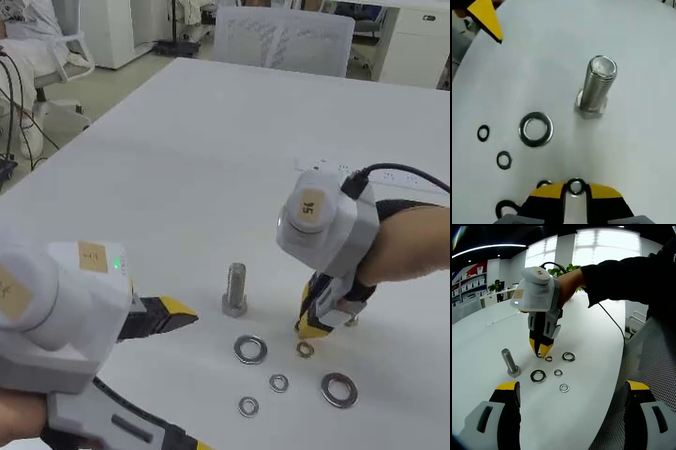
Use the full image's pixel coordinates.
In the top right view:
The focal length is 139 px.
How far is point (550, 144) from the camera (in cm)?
13.1
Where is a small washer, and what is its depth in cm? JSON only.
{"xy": [576, 185], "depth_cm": 12.1}
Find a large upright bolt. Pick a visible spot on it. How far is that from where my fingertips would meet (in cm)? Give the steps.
Where the fingertips would meet: pixel (574, 187), depth ≈ 12.5 cm
Large upright bolt: pixel (595, 88), depth ≈ 9.2 cm
Forward = object depth - fingertip depth = 9.2 - 12.5 = -3.3 cm
Right of the fingertips ≈ 1.3 cm
Down from the fingertips ≈ -8.6 cm
Distance = √(forward² + right² + down²) = √((-3.3)² + 1.3² + (-8.6)²) = 9.3 cm
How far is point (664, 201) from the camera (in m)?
0.12
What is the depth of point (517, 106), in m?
0.14
